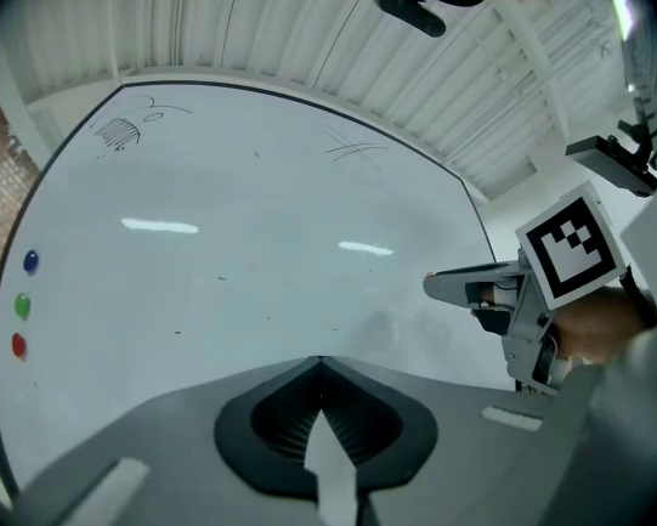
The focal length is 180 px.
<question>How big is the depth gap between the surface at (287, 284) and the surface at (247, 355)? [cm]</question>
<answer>4.6 centimeters</answer>
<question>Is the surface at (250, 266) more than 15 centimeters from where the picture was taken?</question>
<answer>Yes</answer>
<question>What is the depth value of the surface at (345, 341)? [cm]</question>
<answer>21.5 centimeters</answer>
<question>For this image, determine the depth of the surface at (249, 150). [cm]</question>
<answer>26.3 centimeters</answer>
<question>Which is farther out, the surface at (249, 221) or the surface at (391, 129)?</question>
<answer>The surface at (391, 129)</answer>
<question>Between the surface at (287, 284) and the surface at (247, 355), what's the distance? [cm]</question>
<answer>9.0 centimeters</answer>
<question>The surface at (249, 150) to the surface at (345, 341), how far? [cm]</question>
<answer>32.7 centimeters</answer>
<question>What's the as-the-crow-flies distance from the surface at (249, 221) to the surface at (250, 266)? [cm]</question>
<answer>6.1 centimeters</answer>
